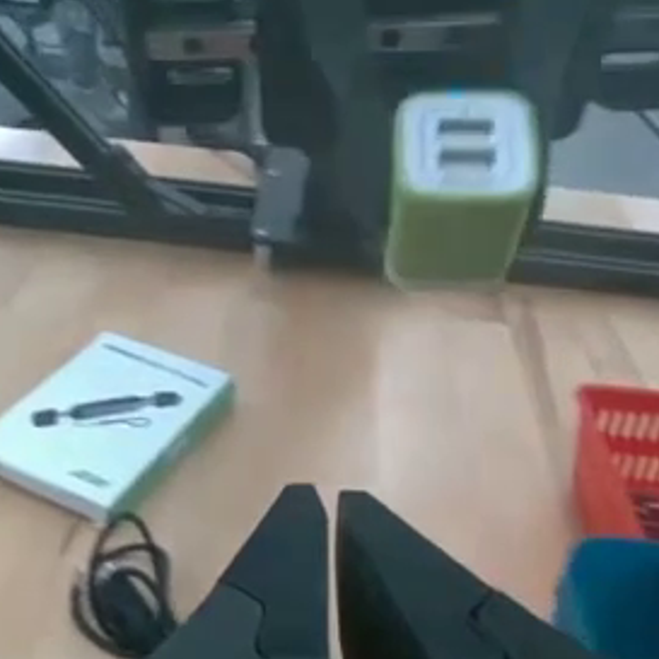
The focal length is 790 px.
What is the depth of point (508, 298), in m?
0.56
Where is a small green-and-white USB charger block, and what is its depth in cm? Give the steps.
Position in the image: (469, 160)
Endpoints: (459, 285), (473, 92)
Span in pixels = √((473 - 459)² + (285 - 92)²) = 194 px
True span ≈ 4.5 cm
Distance from the camera = focal length × true span / span in pixels = 790 × 4.5 / 194 = 18.3 cm
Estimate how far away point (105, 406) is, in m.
0.41
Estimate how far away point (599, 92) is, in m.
0.26
